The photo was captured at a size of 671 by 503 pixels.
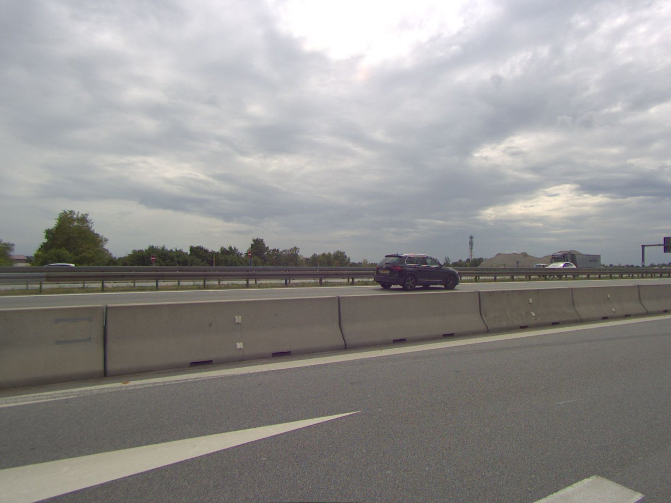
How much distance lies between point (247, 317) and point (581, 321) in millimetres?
8070

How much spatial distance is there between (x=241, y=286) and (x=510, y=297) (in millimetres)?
11314

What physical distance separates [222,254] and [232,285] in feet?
168

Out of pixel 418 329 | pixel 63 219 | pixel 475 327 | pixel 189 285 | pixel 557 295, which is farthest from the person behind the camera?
pixel 63 219

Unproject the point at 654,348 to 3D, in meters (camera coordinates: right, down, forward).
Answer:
(5.36, 1.58, 7.20)

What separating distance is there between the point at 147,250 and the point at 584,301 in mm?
50311

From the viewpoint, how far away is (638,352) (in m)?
6.87

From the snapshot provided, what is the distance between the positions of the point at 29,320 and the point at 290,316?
11.1ft

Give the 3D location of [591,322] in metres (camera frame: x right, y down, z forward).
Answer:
(5.96, 1.59, 9.88)

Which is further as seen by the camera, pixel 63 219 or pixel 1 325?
pixel 63 219

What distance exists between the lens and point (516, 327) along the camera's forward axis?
29.1ft

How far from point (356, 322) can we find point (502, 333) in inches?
122

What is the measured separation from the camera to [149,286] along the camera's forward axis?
1637cm

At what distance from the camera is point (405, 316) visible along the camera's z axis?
303 inches

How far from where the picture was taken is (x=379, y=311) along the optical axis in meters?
7.38

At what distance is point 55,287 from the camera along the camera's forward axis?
15278mm

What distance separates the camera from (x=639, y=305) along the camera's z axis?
40.7 ft

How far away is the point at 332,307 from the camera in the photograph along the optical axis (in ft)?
22.5

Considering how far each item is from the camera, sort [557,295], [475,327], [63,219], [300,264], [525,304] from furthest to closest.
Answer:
1. [63,219]
2. [300,264]
3. [557,295]
4. [525,304]
5. [475,327]

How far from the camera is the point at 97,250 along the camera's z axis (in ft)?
203

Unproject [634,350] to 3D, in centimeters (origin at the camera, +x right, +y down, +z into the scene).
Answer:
(489, 156, 699)

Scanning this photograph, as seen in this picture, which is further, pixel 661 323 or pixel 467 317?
pixel 661 323

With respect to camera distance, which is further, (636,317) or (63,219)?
(63,219)
